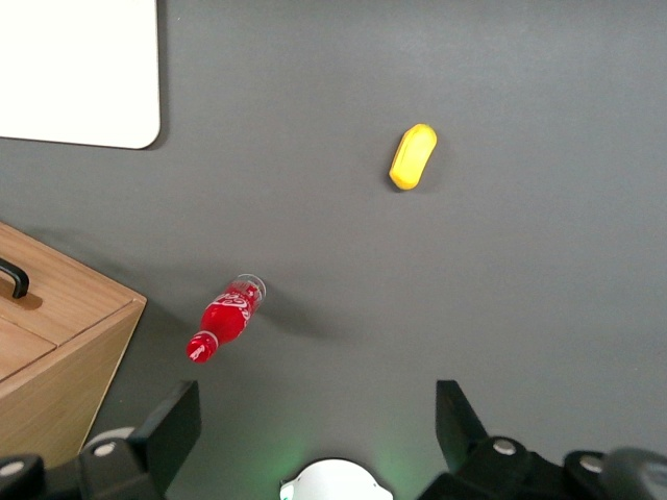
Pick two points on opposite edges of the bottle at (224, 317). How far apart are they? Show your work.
Real size ~ 5.0 cm
Endpoints: (210, 304), (240, 333)
Apparent size = sqrt((240 - 210)**2 + (333 - 304)**2) = 42 px
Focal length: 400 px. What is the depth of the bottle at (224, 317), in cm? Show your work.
Depth = focal length * real size / apparent size = 400 * 5.0 / 42 = 47.6 cm
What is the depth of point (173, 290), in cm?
59.4
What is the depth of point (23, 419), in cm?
41.6
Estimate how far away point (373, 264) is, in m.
0.57
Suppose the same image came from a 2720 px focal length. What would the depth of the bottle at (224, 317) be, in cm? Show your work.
Depth = focal length * real size / apparent size = 2720 * 5.0 / 42 = 323.8 cm
